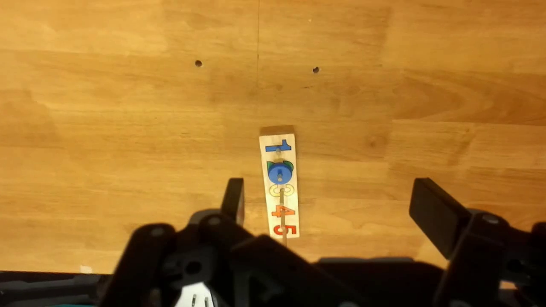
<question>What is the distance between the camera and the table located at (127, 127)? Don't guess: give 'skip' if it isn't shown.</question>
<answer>0.479 m</answer>
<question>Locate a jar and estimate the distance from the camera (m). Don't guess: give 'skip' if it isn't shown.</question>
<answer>skip</answer>
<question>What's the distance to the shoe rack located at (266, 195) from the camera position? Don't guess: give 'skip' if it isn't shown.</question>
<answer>skip</answer>
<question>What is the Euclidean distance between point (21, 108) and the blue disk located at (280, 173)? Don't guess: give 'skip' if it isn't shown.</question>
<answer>0.401 m</answer>
